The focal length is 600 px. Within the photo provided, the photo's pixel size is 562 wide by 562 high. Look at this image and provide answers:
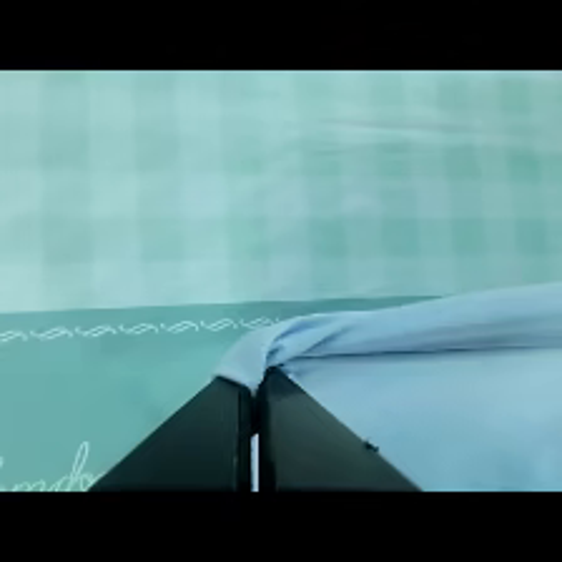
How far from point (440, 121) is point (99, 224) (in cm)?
35.3

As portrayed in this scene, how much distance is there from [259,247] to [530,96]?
0.351 m

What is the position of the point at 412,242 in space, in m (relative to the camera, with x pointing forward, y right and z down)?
(0.574, 0.143, -0.046)

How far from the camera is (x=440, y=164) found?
0.599 meters

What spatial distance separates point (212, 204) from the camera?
0.529m

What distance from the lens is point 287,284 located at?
53.4 centimetres

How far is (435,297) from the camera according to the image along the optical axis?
572mm

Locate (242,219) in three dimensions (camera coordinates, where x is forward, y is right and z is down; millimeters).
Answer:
(534, -18, -63)

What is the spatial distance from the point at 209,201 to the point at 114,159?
8.9 centimetres

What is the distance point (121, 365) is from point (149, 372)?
0.076 ft

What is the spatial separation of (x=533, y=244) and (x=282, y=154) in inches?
10.73

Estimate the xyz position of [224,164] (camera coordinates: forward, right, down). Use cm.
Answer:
(54.0, -3.4, -11.3)

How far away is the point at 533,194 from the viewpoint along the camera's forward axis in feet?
2.035

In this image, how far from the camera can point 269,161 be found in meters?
0.552

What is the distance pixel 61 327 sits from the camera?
0.480m

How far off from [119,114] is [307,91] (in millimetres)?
180

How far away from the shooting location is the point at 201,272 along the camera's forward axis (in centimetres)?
51.6

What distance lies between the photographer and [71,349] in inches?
18.98
